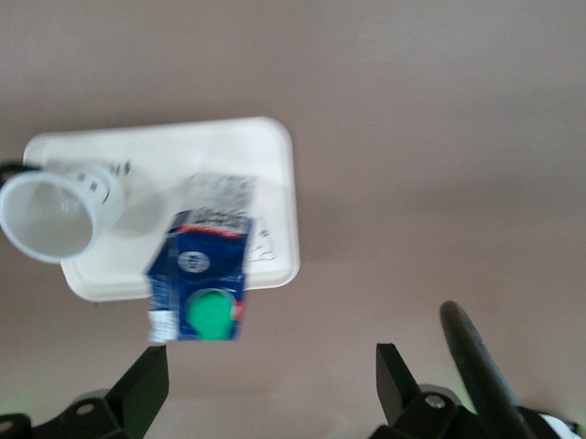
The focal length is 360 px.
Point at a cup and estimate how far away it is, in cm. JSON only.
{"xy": [56, 212], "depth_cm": 41.9}
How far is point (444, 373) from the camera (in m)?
0.558
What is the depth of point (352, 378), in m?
0.557
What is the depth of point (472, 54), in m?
0.384
